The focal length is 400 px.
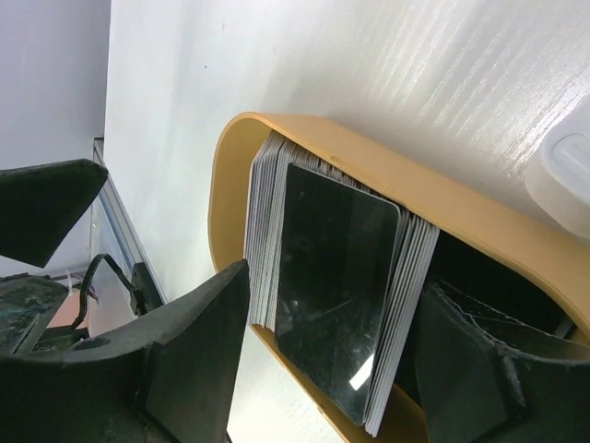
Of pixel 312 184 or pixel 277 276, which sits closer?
pixel 312 184

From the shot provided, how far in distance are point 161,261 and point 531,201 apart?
37.9 centimetres

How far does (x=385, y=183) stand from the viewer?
114mm

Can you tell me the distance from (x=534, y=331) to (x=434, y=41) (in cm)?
11.0

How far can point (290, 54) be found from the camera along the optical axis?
211 millimetres

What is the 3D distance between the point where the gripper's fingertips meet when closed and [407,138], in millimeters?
62

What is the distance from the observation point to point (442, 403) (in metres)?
0.10

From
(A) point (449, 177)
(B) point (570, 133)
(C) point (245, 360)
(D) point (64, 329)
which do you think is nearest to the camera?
(B) point (570, 133)

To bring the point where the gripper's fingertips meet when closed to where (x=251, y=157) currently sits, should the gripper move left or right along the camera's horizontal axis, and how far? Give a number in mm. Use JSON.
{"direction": "left", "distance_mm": 33}

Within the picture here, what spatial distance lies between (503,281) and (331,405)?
0.274 feet

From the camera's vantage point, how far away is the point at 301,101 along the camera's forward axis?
0.21 metres

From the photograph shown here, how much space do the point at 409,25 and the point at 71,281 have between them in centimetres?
75.5

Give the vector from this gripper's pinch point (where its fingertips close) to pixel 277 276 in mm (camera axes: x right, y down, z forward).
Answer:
(-18, 6, 19)

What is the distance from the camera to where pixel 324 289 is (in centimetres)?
14.4

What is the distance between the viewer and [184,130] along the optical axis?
1.095 feet

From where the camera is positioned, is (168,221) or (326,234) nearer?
(326,234)

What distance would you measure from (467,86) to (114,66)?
435 mm

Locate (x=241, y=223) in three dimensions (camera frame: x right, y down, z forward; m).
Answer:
(-0.029, 0.001, 0.221)

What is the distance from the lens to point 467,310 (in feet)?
0.30

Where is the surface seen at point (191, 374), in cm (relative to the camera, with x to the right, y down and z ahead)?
(-2.2, 3.3, 8.8)

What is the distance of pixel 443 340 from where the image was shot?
0.307 ft

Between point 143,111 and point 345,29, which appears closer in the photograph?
point 345,29

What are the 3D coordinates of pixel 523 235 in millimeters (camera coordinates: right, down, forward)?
(61, 4, 102)

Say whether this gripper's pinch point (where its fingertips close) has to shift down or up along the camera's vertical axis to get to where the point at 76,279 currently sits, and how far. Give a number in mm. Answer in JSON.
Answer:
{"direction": "down", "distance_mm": 86}

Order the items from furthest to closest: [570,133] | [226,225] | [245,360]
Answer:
[245,360]
[226,225]
[570,133]

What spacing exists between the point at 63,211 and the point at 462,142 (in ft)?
0.64

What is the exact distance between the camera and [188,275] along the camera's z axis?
37.7 centimetres
